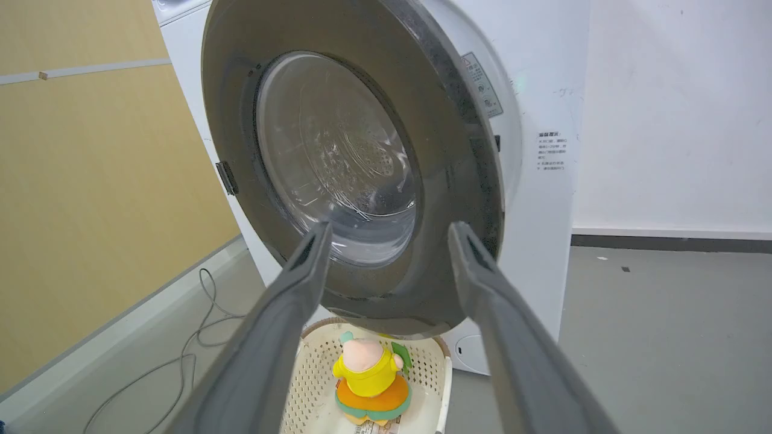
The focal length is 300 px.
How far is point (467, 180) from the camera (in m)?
0.24
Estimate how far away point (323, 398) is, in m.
0.61
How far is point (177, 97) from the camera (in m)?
1.01
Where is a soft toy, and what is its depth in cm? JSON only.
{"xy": [374, 390], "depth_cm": 52.8}
